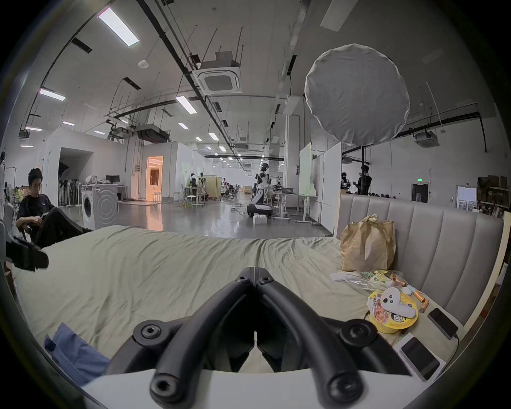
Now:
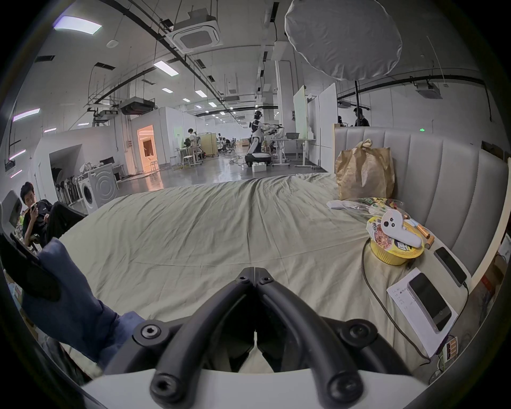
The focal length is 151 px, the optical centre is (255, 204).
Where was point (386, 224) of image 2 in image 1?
[385, 300]
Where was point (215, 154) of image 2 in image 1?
[217, 198]
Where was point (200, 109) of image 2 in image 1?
[210, 151]
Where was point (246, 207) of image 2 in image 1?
hidden
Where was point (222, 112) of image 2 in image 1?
[230, 157]
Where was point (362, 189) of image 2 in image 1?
[364, 261]
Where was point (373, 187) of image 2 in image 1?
[375, 259]
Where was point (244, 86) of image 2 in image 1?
[254, 135]
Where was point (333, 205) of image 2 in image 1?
[336, 277]
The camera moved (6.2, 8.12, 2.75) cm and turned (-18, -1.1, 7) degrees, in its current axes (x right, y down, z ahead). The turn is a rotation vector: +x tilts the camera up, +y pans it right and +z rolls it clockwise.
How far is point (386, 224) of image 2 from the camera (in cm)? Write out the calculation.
Same point in image 1: (385, 300)
Lens distortion: too large to triangulate
Depth by eye ≈ 29.1 cm
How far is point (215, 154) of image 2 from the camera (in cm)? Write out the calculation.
Same point in image 1: (217, 198)
Lens distortion: small
Without the rotation = (217, 198) rotated by (18, 1.1, -7) degrees = (214, 153)
Shift in x = 214 - 215 = -1 px, too small to triangulate
Depth by eye ≈ 663.2 cm
